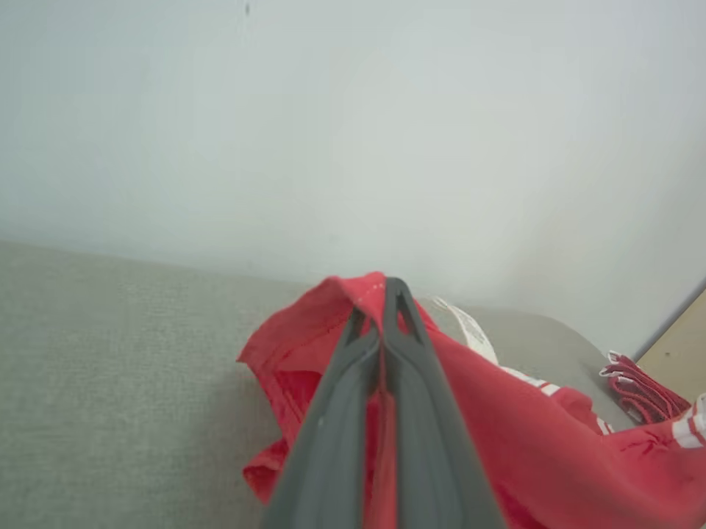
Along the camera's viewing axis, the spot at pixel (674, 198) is 30.7in out.
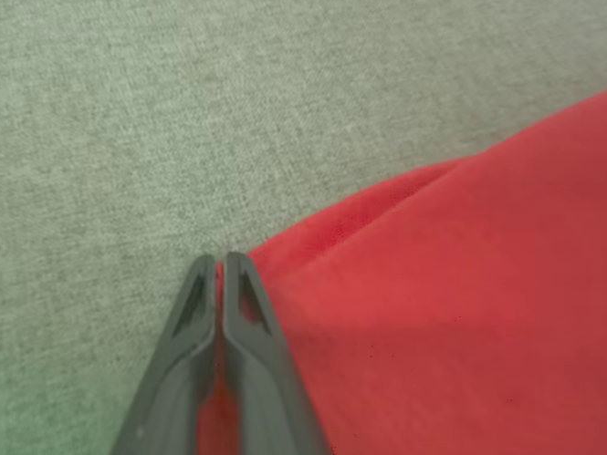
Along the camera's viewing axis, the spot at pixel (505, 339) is 4.1in out.
